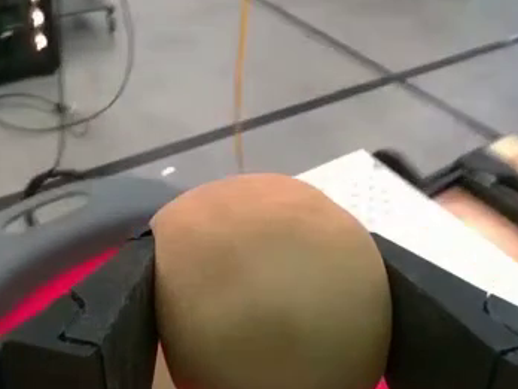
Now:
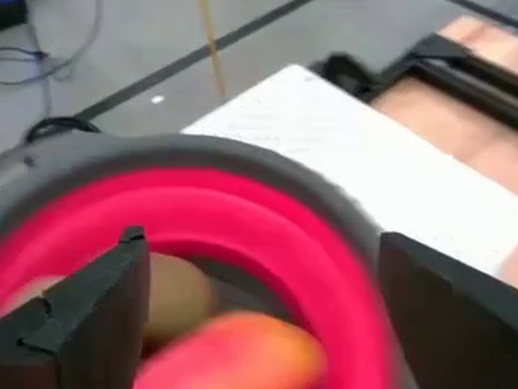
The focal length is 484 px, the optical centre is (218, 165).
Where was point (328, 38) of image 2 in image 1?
[347, 140]
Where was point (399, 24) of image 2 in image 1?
[417, 139]
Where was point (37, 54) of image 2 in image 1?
[59, 106]
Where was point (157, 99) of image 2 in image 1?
[168, 170]
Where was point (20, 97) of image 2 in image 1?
[33, 144]
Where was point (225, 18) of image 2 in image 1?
[248, 104]
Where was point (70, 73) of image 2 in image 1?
[87, 130]
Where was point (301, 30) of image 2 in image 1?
[320, 128]
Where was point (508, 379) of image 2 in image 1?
on the gripper
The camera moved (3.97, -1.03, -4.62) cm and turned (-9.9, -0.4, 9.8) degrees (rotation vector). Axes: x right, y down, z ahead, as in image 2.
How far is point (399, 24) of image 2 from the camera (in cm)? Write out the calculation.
In image 1: (417, 139)
Lens distortion: small
With the camera's turn undone = (417, 139) rotated by (9.9, 0.4, -9.8) degrees = (412, 18)
Disparity in x = 412 − 399 = 13 px
Pixels from centre = 412 − 218 = 194 px
Depth = (focal length × move right − pixels from centre × move ahead) ÷ disparity = (484 × 3.97 − 194 × (-4.62)) ÷ 13 = (1921.48 − (-896.28)) ÷ 13 = 2817.76 ÷ 13 = 216.8 cm
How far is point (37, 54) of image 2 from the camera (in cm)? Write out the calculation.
In image 1: (59, 106)
Lens distortion: small
With the camera's turn undone = (59, 106) rotated by (9.9, 0.4, -9.8) degrees = (43, 48)
Disparity in x = 43 − 37 = 6 px, too small to triangulate
Depth by eye ≈ 213.5 cm
